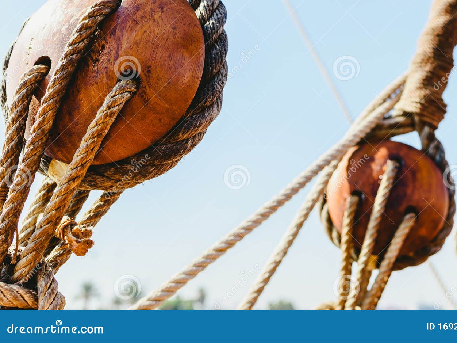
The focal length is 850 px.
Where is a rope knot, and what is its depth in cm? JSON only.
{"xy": [436, 55], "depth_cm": 115.9}
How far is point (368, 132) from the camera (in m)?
1.160
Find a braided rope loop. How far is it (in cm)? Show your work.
Location: (72, 178)
Endpoints: (16, 280), (127, 80)
Apparent span = √((127 - 16)² + (280 - 80)²) = 229 px
Physical span ≈ 21.5 cm
Distance = focal length · physical span / apparent span = 850 · 21.5 / 229 = 79.8 cm
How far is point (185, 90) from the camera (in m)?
0.832
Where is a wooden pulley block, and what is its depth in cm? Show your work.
Location: (113, 58)
Endpoints: (26, 135), (188, 5)
Apparent span = √((188 - 26)² + (135 - 5)²) = 208 px
Physical span ≈ 20.2 cm
Distance = focal length · physical span / apparent span = 850 · 20.2 / 208 = 82.5 cm
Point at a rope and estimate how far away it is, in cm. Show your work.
Location: (273, 203)
Endpoints: (133, 308), (399, 89)
Apparent span = √((399 - 133)² + (308 - 89)²) = 345 px
Physical span ≈ 44.7 cm
Distance = focal length · physical span / apparent span = 850 · 44.7 / 345 = 110.1 cm
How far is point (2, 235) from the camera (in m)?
0.789
